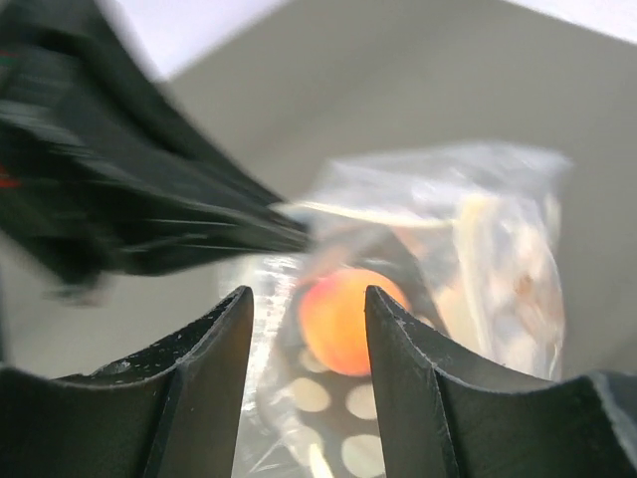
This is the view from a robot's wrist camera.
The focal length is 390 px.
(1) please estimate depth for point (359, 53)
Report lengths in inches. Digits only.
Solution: 19.8
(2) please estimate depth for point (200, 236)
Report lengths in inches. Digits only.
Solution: 6.6
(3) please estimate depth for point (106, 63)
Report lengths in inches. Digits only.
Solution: 4.6
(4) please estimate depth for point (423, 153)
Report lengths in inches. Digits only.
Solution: 15.4
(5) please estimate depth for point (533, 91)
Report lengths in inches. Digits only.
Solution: 15.5
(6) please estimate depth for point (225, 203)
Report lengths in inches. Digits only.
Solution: 5.9
